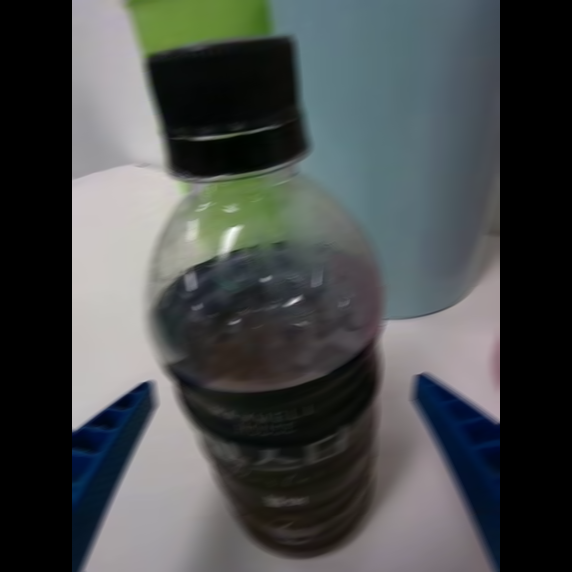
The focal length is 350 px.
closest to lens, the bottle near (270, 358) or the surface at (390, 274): The bottle near (270, 358)
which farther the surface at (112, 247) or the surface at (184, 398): The surface at (112, 247)
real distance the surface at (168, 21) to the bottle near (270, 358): 29 centimeters
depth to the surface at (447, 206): 21 centimeters
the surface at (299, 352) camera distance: 8 centimeters
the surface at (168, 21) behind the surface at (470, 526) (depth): 11 centimeters
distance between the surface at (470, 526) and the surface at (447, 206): 17 centimeters
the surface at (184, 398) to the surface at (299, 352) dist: 4 centimeters
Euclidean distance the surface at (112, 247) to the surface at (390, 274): 34 centimeters
